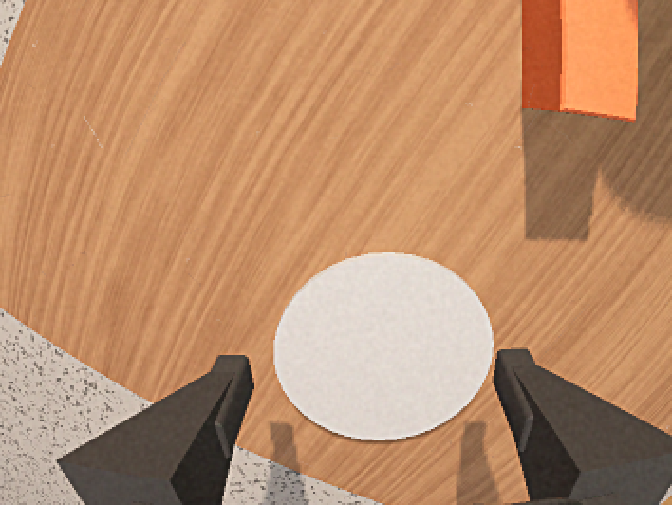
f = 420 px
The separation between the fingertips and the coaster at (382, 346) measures 3.5 cm.
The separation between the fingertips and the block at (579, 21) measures 11.7 cm.
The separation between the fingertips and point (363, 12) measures 11.1 cm.
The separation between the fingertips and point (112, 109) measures 12.6 cm.
